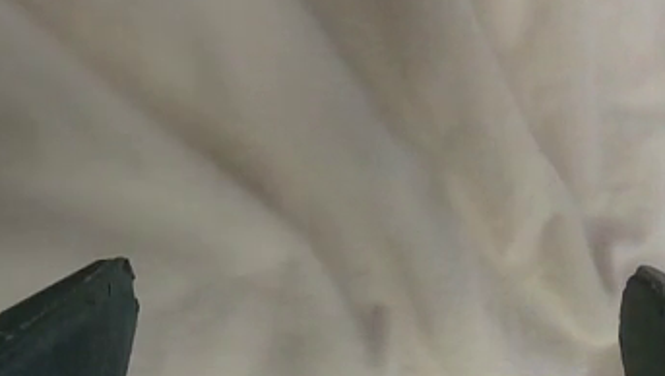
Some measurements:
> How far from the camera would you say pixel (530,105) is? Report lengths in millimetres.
228 millimeters
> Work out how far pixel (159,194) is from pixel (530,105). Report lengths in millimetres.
105 millimeters
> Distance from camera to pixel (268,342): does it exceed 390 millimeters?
No
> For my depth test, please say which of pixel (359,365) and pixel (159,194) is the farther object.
Pixel (359,365)
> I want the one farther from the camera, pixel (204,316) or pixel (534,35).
Pixel (534,35)
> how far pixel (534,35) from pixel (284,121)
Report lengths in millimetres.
78 millimeters
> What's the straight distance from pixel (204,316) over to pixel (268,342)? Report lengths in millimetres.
18 millimeters
